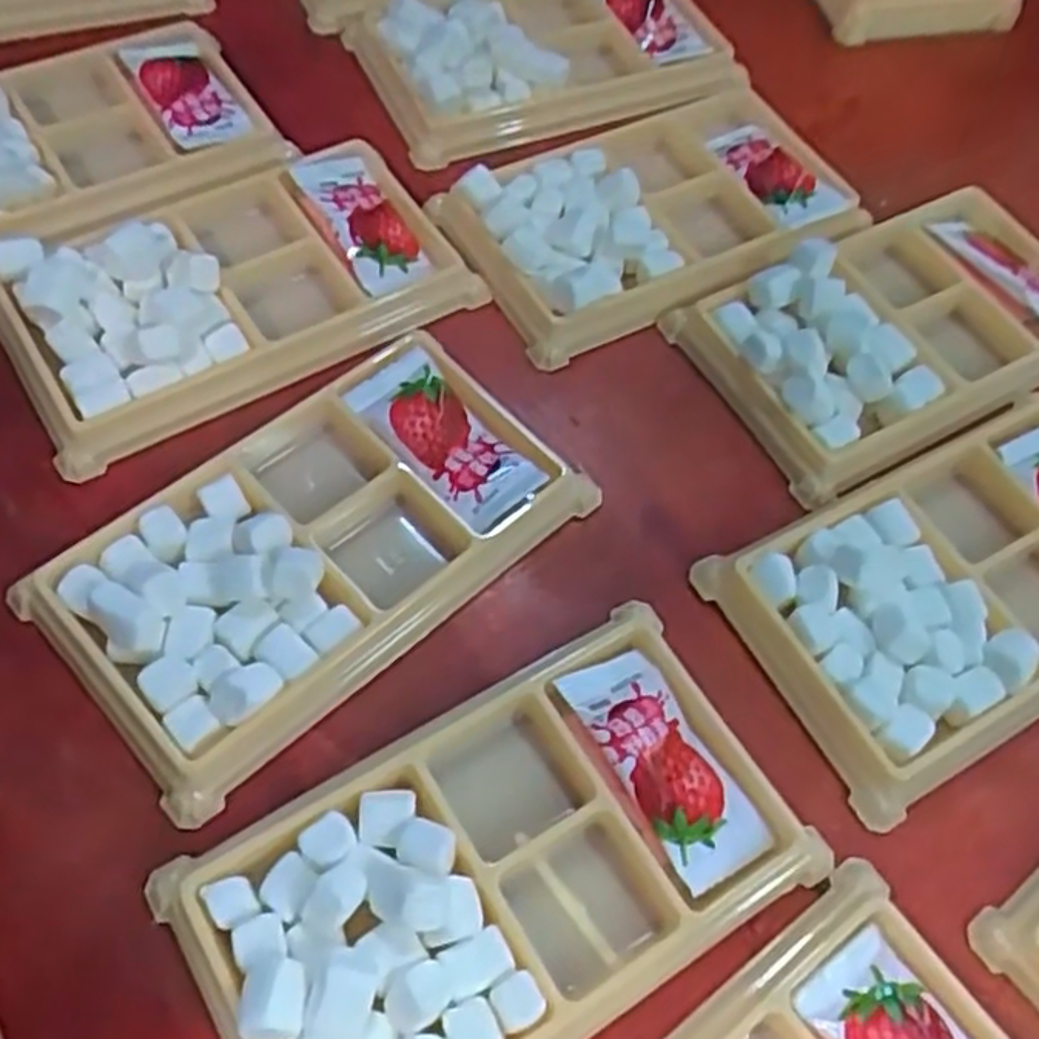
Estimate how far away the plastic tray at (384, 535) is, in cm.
25.7
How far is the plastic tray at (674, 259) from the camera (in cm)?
33.1
